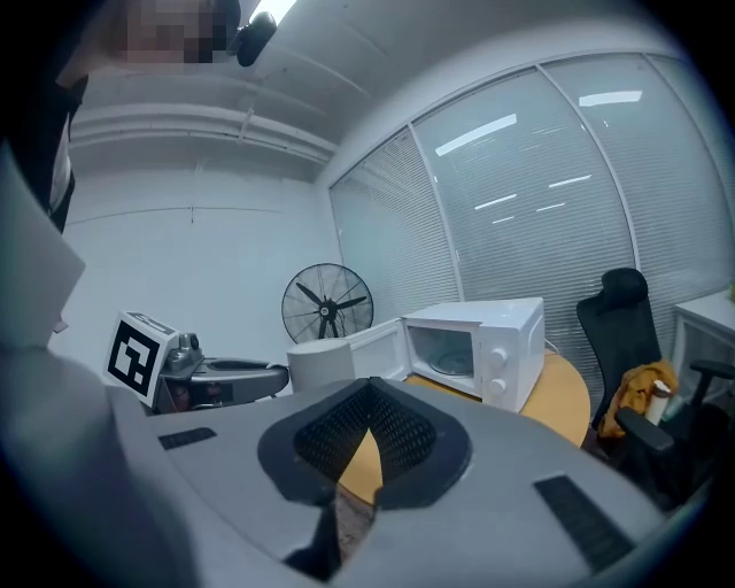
I want to know how far point <347, 241> is from point <411, 364>. Answer in feet. Round it. Spell it out.
Four feet.
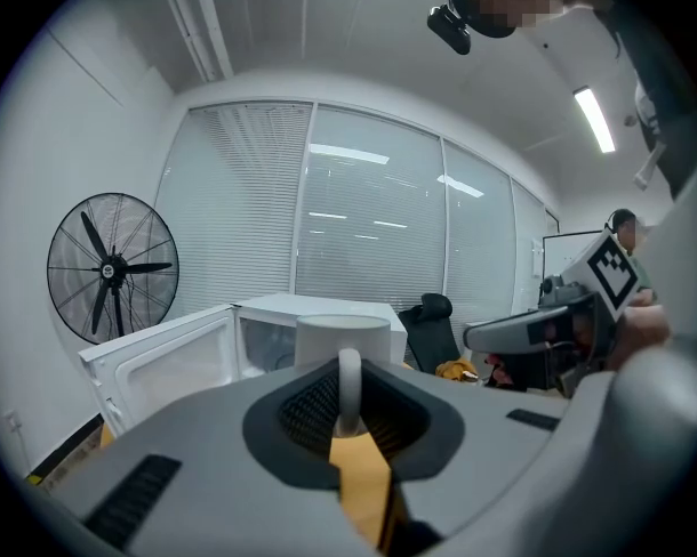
I want to know how far point <294, 317> is from point <478, 140>. Answer in feet. Round it. Spell it out.
Eight feet.
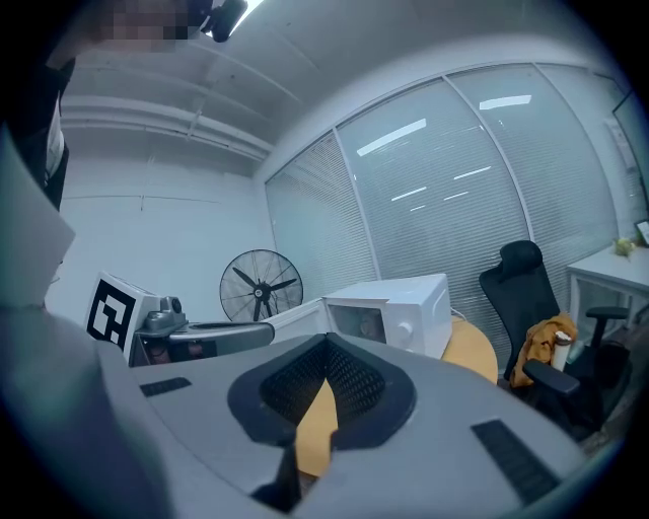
I want to know how far point <339, 177> is from point <220, 338>. Answer in feet. Round it. Spell it out.
Four feet.
